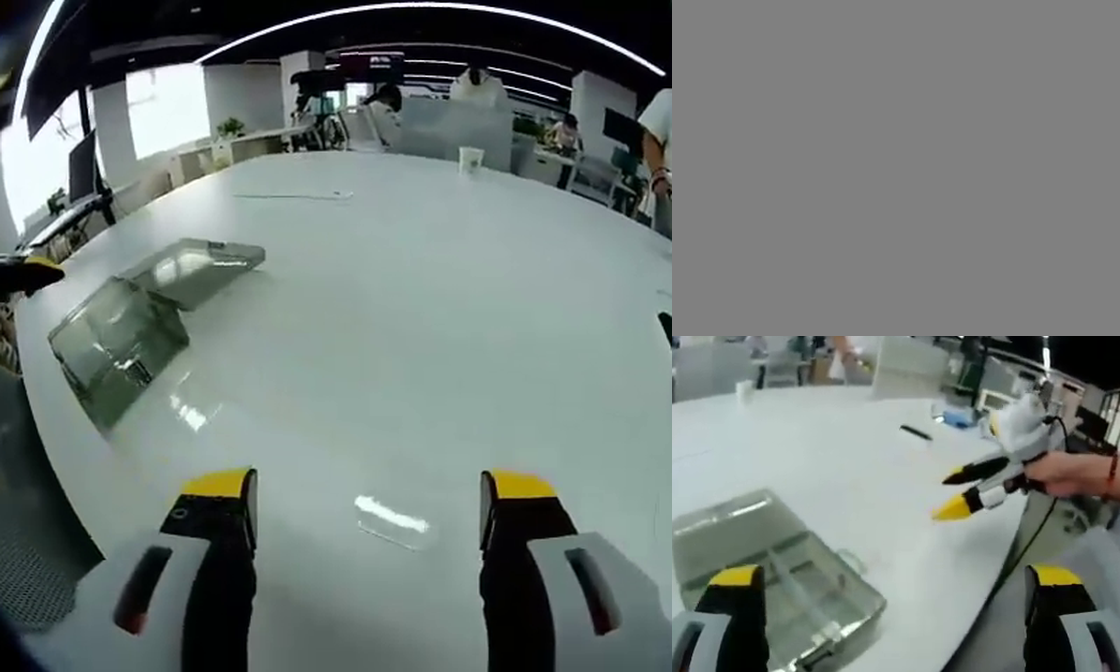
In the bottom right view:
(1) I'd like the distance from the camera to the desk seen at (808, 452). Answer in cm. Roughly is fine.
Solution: 47 centimetres.
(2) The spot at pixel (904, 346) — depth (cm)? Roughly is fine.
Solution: 100 centimetres.
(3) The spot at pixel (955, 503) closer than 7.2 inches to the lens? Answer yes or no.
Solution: No.
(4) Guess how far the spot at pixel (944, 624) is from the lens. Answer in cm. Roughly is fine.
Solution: 23 centimetres.
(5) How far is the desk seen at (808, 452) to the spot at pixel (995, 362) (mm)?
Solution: 5372 millimetres.
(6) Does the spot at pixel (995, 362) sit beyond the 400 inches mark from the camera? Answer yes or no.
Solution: No.
